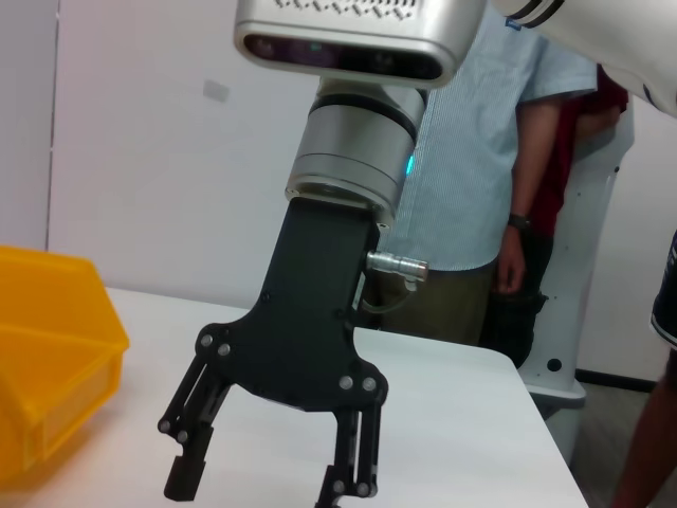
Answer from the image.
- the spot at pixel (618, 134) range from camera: 1.85 m
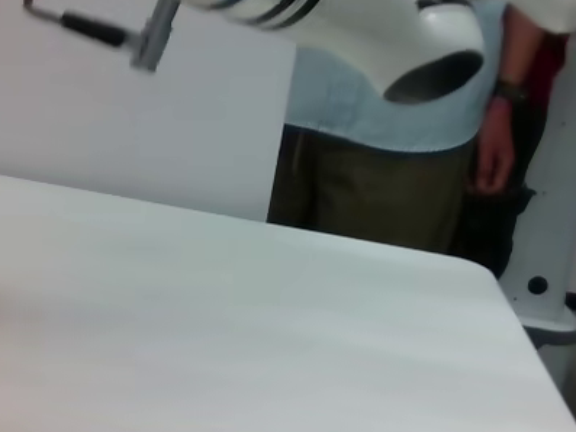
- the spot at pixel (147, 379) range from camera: 0.48 m
